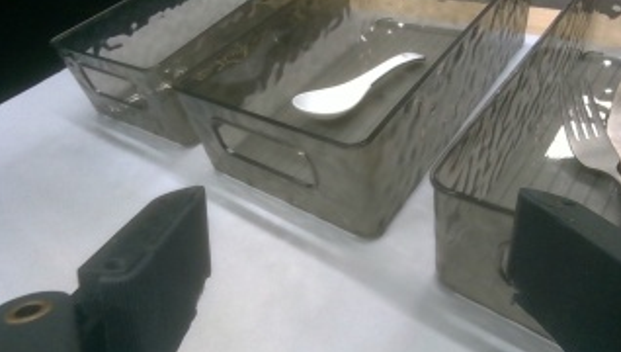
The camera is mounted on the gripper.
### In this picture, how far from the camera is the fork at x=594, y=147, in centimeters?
26.8 cm.

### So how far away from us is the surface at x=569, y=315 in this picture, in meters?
0.079 m.

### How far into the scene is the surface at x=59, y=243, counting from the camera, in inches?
12.1 in.

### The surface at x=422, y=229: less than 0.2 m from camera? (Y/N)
N.

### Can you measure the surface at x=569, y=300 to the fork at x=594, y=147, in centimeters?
23.5 cm.

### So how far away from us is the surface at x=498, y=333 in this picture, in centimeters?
20.0 cm.

